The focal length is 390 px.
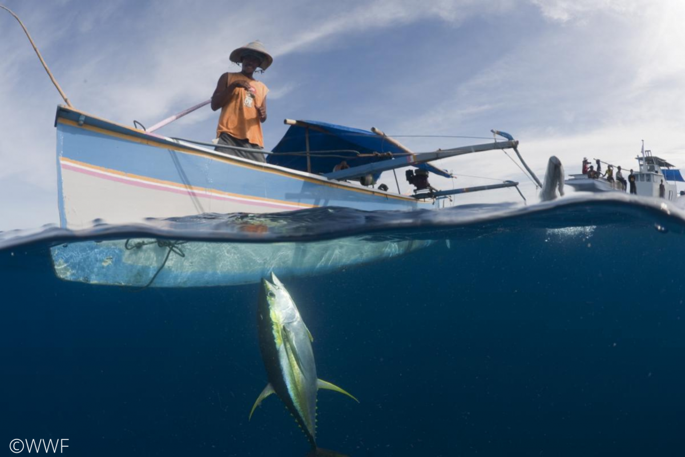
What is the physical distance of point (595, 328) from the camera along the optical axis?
1463 centimetres

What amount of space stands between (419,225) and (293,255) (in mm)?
2784

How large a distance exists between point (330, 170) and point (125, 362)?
11250 mm

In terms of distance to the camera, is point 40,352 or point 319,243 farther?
point 40,352

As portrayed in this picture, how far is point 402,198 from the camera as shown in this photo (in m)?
13.5

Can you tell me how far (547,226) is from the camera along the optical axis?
8.17 metres

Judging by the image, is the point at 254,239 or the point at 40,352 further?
the point at 40,352

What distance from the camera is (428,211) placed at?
21.6 ft

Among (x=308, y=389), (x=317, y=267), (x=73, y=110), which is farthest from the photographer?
(x=317, y=267)

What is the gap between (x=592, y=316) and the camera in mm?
15391

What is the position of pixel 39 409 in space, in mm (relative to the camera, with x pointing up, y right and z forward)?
(-7014, -11759, 15023)

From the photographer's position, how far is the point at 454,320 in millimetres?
15211

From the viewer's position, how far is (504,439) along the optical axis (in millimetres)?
14367

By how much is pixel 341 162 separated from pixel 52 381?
13666 millimetres

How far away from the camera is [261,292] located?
3809 mm

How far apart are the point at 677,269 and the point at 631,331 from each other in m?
7.13

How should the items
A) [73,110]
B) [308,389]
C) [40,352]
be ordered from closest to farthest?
[308,389] → [73,110] → [40,352]

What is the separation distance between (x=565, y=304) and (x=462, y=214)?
1019 cm

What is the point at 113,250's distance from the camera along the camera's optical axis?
7.17 metres

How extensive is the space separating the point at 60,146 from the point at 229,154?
9.64ft

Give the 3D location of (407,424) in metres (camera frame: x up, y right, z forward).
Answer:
(-6.14, 2.03, 12.16)

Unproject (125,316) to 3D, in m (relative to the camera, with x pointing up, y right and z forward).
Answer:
(-3.40, -8.34, 14.88)

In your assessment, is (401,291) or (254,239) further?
(401,291)
